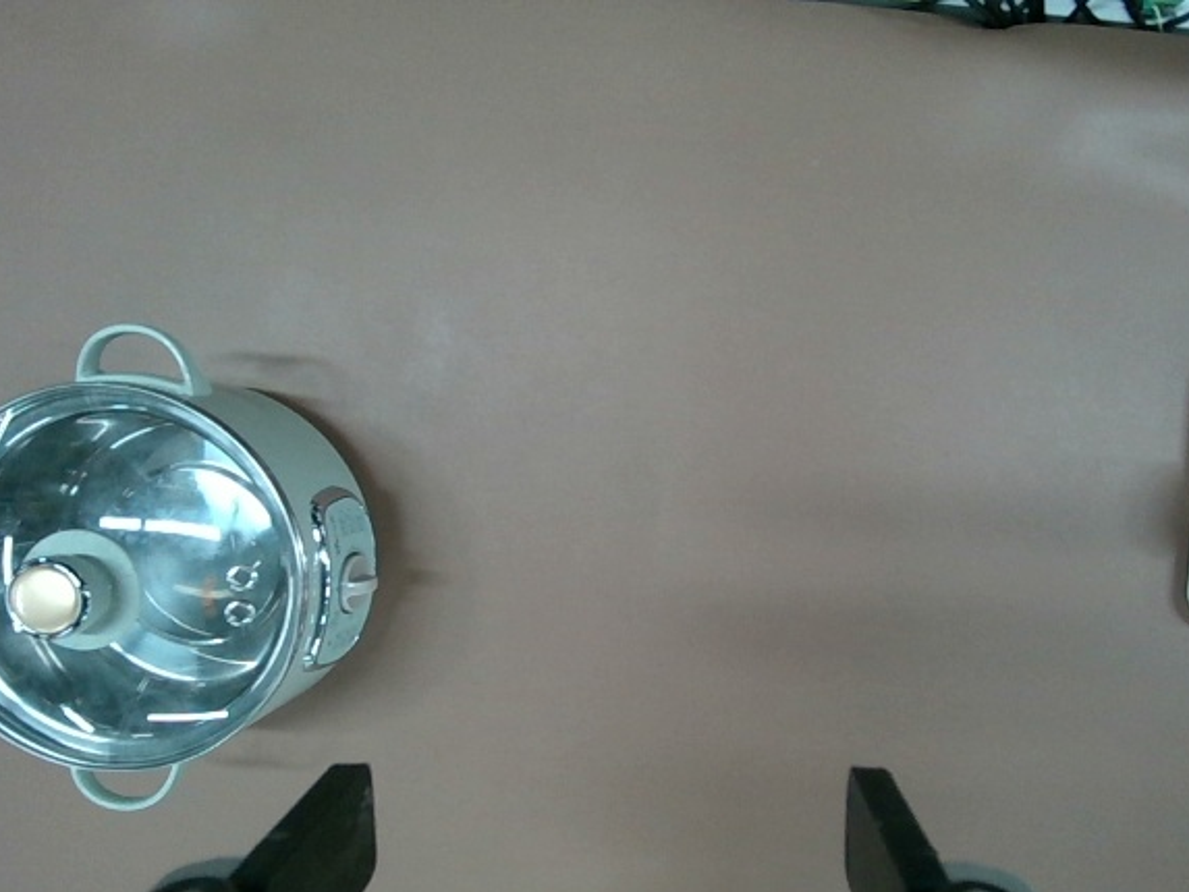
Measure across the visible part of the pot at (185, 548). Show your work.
Physical span: about 23.6 cm
Opposite edges: (17, 400), (262, 714)
Span in pixels = sqrt((262 - 17)^2 + (714 - 400)^2) = 398 px
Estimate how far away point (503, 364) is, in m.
0.612
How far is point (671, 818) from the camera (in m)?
0.646
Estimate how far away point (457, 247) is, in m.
0.603
